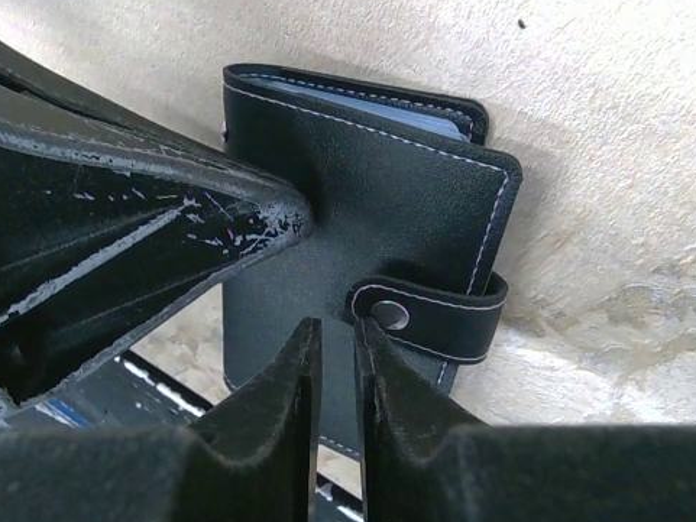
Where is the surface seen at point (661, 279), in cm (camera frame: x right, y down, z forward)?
(7.3, 0.4, 13.2)

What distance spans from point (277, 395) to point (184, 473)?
0.183ft

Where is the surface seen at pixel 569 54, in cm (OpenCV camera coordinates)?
(4.7, -4.4, 12.2)

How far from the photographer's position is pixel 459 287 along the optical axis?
0.451 feet

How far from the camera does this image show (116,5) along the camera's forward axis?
172mm

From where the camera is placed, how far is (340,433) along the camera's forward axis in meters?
0.187

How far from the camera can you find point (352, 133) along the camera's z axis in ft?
0.440

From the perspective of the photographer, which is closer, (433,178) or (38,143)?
(38,143)

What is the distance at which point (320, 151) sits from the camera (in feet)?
0.457

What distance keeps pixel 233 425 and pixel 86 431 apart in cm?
4.5

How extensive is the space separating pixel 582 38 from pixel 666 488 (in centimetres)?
11.0

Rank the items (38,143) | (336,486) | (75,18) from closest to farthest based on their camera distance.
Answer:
(38,143), (75,18), (336,486)

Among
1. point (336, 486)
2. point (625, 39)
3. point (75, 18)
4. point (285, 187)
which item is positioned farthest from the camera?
point (336, 486)

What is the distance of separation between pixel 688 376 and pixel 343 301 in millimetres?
88

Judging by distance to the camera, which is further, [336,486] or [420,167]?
[336,486]

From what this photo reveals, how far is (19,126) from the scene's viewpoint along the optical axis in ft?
0.300

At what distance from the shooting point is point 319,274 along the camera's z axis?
0.156 m

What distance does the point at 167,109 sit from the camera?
18.0 cm

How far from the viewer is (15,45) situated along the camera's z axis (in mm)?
201

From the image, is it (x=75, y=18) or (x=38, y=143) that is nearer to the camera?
(x=38, y=143)

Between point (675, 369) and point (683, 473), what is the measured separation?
0.124m

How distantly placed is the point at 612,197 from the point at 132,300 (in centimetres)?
11.2

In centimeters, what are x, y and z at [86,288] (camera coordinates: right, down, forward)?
(-5.7, 0.6, 12.3)
